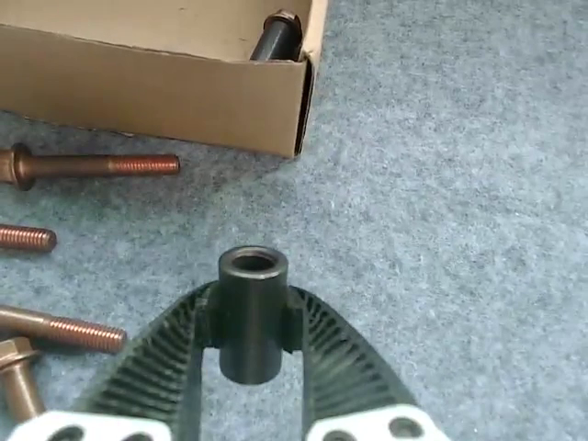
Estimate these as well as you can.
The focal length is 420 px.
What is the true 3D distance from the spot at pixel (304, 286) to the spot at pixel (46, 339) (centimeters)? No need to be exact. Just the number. 10
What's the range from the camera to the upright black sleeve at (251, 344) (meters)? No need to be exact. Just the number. 0.11
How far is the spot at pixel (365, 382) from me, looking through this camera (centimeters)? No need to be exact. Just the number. 9
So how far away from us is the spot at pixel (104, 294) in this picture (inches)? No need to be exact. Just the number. 7
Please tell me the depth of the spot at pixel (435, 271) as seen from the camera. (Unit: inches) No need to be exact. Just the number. 7
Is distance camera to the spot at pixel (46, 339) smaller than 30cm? yes
